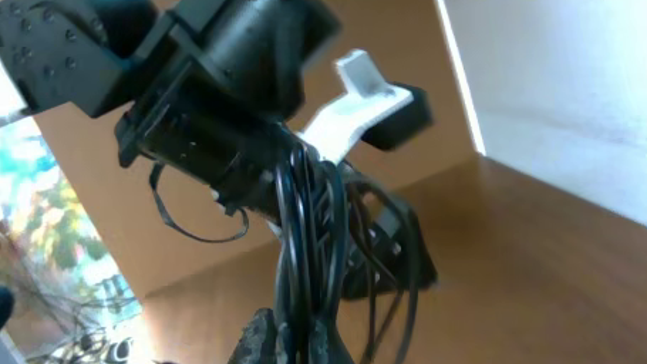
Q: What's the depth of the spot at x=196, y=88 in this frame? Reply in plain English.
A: Estimated at 234 millimeters.
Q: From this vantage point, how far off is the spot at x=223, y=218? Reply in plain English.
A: Its depth is about 953 millimeters.
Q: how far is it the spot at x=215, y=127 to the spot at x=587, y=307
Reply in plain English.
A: Best guess: 523 millimeters.
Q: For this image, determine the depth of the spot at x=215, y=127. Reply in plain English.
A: Approximately 242 millimeters.
